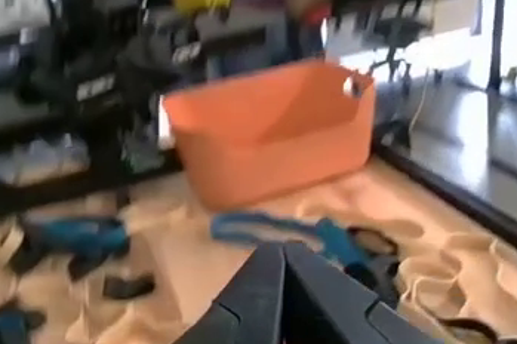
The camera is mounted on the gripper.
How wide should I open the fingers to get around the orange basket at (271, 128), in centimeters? 25.5 cm
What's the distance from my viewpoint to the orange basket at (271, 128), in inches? 30.2 in
